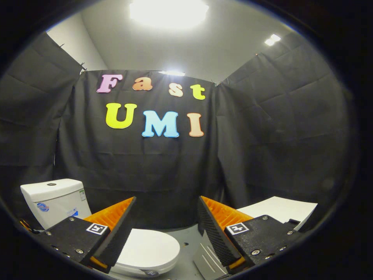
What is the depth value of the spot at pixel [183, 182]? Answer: 1111 millimeters
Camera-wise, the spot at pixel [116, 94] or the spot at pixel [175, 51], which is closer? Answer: the spot at pixel [116, 94]
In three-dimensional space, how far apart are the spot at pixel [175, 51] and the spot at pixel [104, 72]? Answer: 1807 millimeters
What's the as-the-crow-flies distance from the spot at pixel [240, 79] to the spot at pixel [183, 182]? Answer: 1378 millimeters
